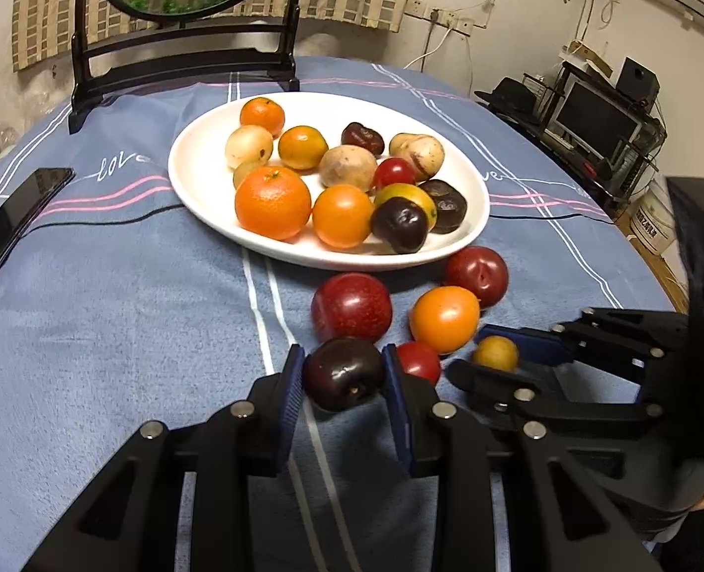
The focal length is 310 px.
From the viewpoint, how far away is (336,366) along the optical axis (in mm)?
104

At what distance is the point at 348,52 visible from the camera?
897mm

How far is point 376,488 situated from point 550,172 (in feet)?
1.576

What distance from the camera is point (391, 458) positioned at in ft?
0.394

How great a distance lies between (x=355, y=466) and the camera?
115 mm

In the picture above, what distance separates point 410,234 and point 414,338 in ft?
0.173

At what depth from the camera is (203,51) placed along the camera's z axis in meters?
0.319

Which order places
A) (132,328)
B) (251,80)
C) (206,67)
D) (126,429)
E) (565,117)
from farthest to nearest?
1. (565,117)
2. (251,80)
3. (206,67)
4. (132,328)
5. (126,429)

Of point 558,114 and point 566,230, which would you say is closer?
point 566,230

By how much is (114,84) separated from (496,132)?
0.619 meters

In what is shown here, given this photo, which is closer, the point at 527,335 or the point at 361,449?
the point at 361,449

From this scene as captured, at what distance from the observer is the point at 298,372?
0.104 meters

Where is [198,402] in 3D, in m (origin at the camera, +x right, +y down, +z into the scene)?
(-0.067, 0.052, 0.115)

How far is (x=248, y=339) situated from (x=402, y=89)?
1.648ft

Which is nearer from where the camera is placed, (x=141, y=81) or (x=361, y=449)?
(x=361, y=449)

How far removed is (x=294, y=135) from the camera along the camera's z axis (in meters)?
0.210

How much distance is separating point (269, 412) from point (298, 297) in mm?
89

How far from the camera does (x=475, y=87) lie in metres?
1.120

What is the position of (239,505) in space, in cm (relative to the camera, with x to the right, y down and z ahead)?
(-2.2, 4.5, 4.7)

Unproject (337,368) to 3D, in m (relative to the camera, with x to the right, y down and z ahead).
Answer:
(-0.005, 0.029, 0.104)

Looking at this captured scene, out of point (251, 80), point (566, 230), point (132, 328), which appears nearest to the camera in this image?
point (132, 328)

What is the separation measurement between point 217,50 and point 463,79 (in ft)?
3.882

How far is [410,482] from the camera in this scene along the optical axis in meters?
0.114
